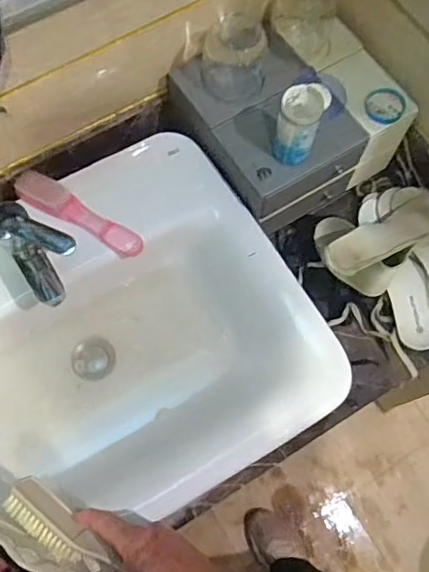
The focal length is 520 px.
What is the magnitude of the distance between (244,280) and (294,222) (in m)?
0.164

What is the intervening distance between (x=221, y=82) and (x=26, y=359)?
0.465 m

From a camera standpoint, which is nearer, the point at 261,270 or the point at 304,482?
the point at 261,270

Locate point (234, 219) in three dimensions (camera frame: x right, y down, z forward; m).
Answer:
(0.026, -0.089, 0.704)

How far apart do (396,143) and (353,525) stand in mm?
947

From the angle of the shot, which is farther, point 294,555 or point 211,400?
point 294,555

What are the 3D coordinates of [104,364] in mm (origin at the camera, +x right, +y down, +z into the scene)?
(-156, 111, 730)

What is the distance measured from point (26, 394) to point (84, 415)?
0.084m

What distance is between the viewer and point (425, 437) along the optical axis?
1.349 metres

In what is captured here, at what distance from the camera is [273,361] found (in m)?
0.677

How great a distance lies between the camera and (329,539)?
49.56 inches

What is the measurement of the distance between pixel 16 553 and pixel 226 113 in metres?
0.568

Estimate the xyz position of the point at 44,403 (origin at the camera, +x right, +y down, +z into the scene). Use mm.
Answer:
(-234, 162, 703)

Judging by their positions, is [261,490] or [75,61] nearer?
[75,61]

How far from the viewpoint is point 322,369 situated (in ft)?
2.120

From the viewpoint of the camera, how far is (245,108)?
0.710 m

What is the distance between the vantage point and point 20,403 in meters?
0.693

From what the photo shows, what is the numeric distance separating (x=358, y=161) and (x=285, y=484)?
86.5 cm

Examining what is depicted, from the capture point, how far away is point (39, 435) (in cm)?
68.8

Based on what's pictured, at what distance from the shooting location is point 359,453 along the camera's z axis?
4.378 ft

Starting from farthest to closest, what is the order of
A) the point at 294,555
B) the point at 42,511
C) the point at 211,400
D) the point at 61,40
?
the point at 294,555 > the point at 211,400 > the point at 61,40 > the point at 42,511

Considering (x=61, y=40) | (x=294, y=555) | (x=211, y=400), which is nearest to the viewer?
(x=61, y=40)

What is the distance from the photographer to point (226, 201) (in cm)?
71.2
